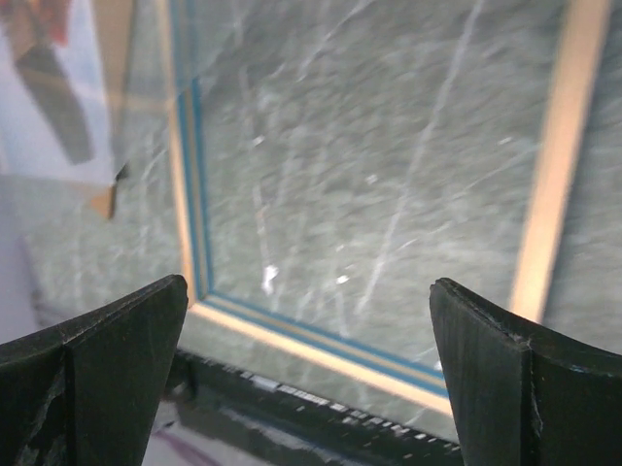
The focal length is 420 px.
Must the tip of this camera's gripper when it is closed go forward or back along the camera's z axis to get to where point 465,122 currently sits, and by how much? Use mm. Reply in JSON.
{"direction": "forward", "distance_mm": 125}

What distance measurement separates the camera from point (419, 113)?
28.9 cm

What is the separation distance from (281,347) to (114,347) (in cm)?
33.6

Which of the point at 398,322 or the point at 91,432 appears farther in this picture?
the point at 398,322

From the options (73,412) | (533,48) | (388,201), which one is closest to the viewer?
(73,412)

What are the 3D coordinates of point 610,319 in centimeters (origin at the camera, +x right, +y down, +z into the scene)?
(19.1, 5.5, 26.0)

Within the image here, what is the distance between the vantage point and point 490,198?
0.280m

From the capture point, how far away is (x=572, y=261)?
263mm

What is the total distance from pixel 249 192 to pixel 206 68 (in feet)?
0.386

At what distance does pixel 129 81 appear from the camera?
1.444ft

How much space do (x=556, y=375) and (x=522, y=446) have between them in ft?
0.069

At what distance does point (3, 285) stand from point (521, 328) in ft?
2.681

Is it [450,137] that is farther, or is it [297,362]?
[297,362]

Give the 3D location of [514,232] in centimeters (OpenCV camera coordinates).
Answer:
(13.6, 0.0, 27.7)

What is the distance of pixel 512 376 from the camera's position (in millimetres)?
82

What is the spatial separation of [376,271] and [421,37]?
0.580 ft

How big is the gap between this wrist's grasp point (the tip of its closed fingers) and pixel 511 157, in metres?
0.186

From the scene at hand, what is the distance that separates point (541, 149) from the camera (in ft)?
0.835

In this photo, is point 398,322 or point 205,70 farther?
point 205,70

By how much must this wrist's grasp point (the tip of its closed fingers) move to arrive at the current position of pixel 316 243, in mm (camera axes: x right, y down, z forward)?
(6, -9, 221)

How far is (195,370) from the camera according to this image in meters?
0.527

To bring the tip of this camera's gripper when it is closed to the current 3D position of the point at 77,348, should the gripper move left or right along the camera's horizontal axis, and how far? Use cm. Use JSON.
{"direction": "left", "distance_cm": 4.6}

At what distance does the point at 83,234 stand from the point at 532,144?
0.560 metres

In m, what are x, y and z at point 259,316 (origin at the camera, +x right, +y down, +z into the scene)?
(-0.052, 0.087, 0.439)

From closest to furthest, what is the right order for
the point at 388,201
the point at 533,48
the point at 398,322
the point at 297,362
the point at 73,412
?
1. the point at 73,412
2. the point at 533,48
3. the point at 388,201
4. the point at 398,322
5. the point at 297,362

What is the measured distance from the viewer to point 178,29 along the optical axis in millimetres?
386

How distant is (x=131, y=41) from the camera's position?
42.3 centimetres
